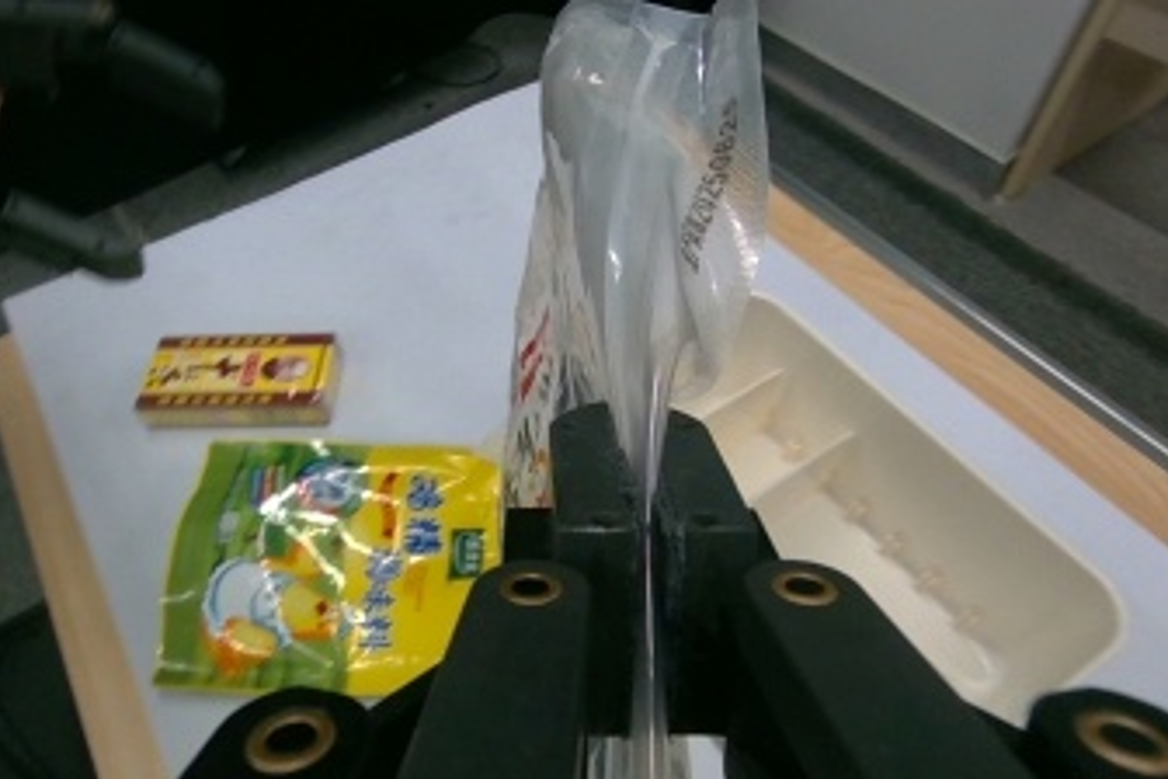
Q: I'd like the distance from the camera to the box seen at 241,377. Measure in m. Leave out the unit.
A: 0.479
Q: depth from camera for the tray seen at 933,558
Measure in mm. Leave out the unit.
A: 383
